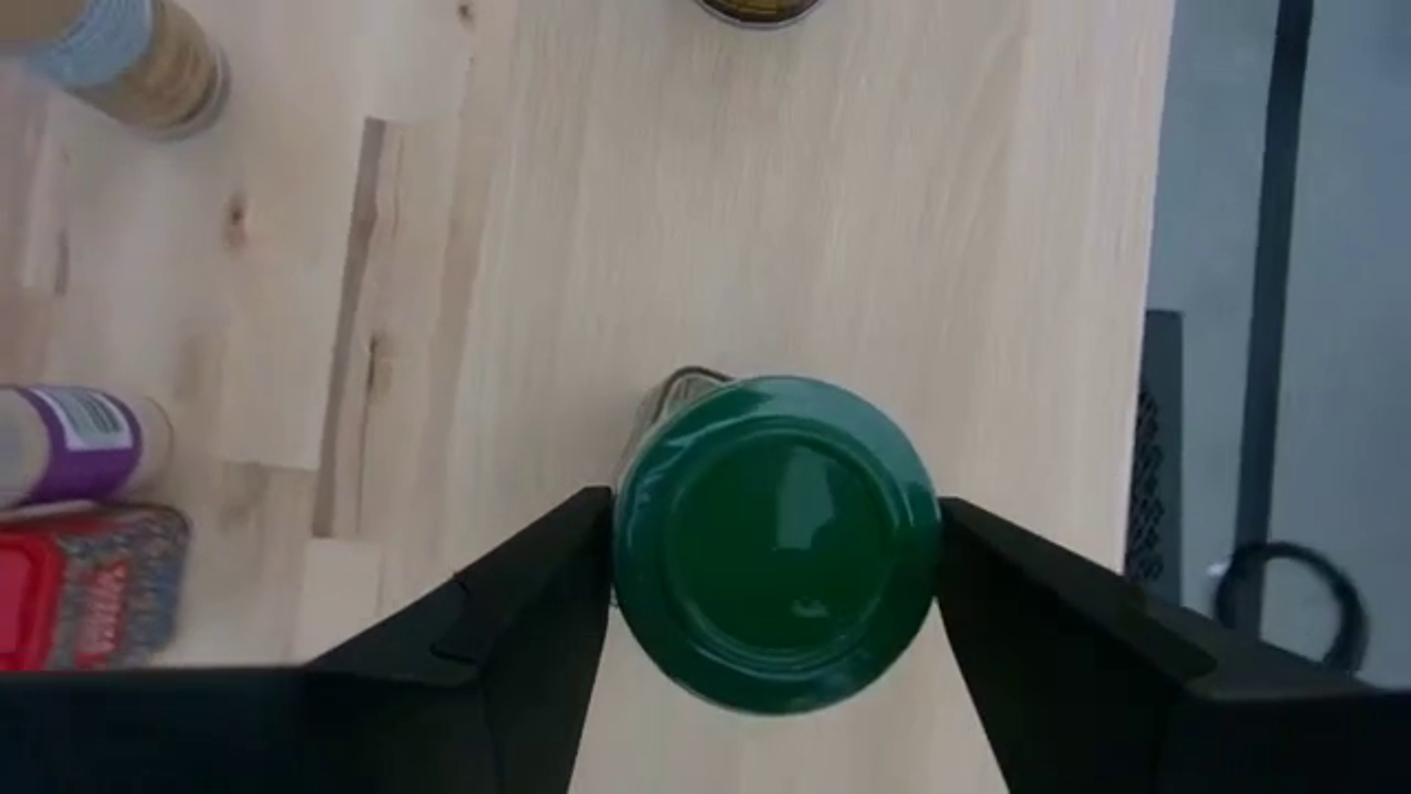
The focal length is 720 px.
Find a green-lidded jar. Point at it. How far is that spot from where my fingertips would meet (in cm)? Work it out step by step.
Where the fingertips would meet: pixel (777, 526), depth ≈ 10.9 cm
Green-lidded jar: pixel (777, 514), depth ≈ 9.3 cm
Forward = object depth - fingertip depth = 9.3 - 10.9 = -1.6 cm
Right of the fingertips ≈ -0.2 cm
Down from the fingertips ≈ -0.4 cm
Total distance = sqrt(forward^2 + right^2 + down^2) = sqrt((-1.6)^2 + (-0.2)^2 + (-0.4)^2) = 1.7 cm
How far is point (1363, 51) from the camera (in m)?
1.375
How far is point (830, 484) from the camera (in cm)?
9.3
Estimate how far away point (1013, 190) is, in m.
0.214
